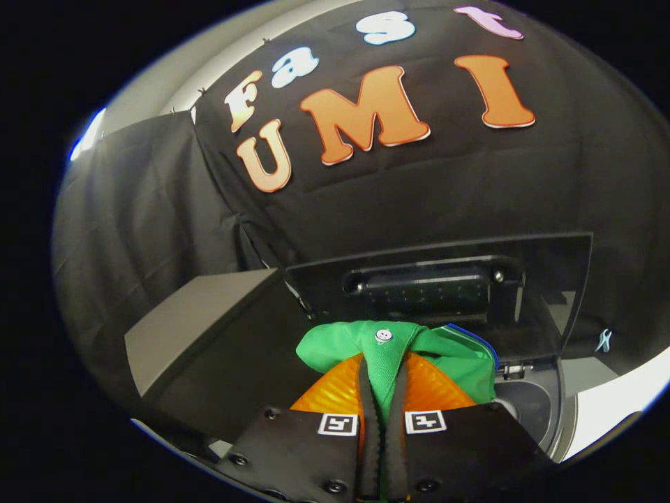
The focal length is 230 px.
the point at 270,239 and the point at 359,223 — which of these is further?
the point at 270,239

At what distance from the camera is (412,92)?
46.4 cm

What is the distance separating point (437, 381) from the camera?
0.290ft

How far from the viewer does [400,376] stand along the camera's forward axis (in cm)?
10.0

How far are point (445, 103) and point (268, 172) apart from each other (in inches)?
30.23

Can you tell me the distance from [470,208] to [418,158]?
23.1cm

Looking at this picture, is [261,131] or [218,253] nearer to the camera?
[261,131]

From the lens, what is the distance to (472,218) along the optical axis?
578 millimetres

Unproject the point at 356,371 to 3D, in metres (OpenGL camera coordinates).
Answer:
(0.008, -0.078, -0.111)

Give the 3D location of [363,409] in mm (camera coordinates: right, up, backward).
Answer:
(8, -79, -74)

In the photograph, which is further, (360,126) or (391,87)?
(360,126)

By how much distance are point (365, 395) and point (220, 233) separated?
124.4 centimetres

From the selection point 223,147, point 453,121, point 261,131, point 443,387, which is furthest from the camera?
point 223,147

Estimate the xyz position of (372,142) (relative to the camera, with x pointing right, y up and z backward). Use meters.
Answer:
(0.099, 0.394, -0.621)

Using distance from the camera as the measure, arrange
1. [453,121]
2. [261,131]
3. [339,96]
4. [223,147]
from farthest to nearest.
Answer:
[223,147] > [261,131] > [339,96] > [453,121]

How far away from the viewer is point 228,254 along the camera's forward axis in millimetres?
1141

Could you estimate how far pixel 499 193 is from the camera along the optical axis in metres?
0.495

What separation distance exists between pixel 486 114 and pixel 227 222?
1.291 m

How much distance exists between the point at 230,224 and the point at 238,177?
299 mm

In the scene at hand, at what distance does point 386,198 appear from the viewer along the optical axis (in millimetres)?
696

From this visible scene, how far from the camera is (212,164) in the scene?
3.580 ft

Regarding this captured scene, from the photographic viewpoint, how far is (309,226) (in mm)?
941

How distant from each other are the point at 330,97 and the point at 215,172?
84.5 centimetres
